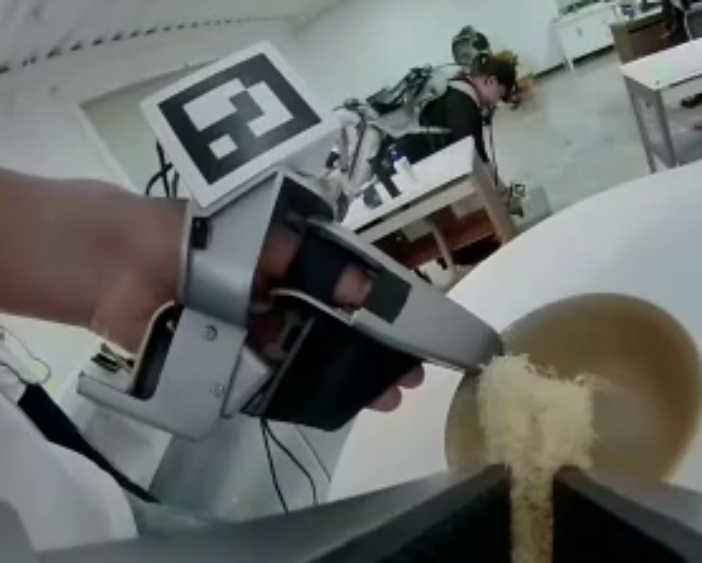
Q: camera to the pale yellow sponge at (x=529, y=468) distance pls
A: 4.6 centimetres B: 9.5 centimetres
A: B
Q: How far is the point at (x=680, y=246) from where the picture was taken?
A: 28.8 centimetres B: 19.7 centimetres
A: B
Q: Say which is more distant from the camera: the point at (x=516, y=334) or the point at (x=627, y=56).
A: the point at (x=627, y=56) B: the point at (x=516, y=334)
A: A
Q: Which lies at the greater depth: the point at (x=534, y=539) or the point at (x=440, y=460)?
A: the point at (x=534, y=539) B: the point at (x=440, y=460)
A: B
